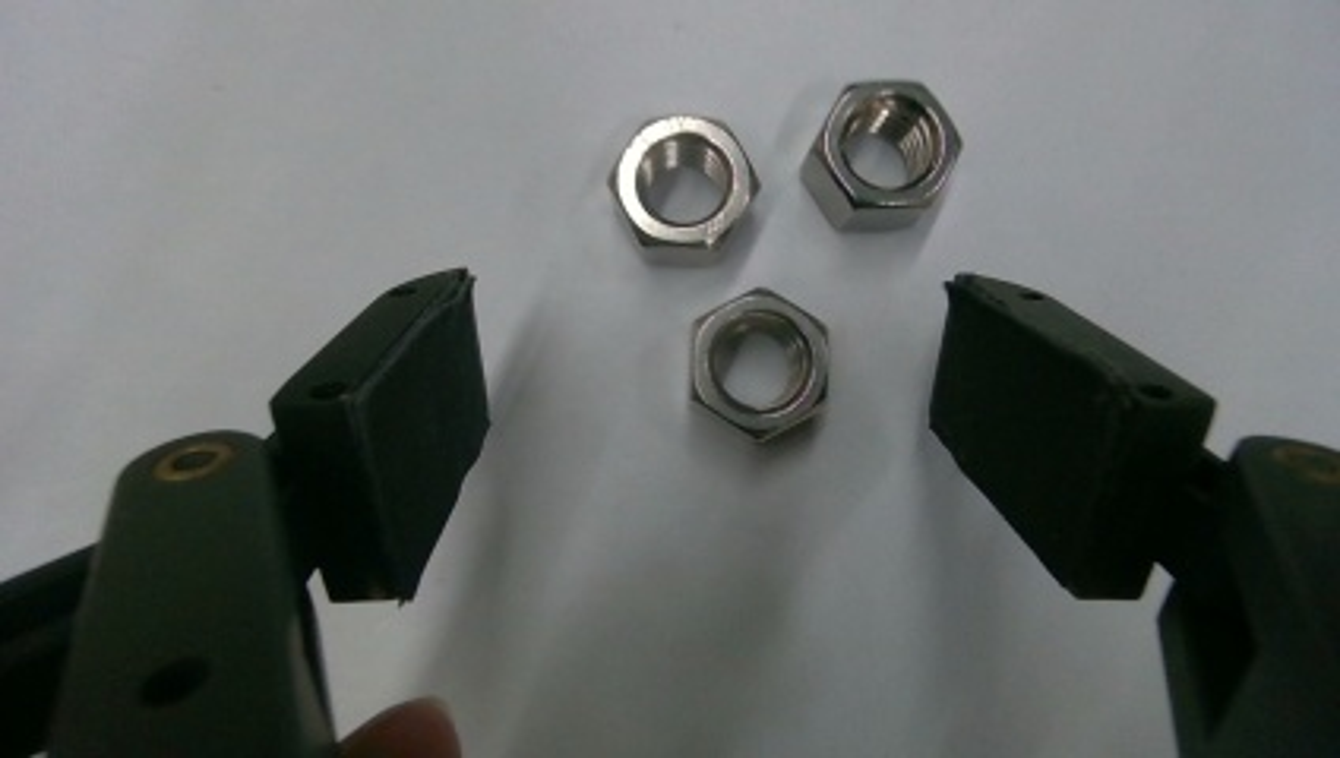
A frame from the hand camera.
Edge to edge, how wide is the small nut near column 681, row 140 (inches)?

I'd estimate 0.8 in.

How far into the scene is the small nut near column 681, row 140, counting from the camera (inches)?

About 4.2 in from the camera.

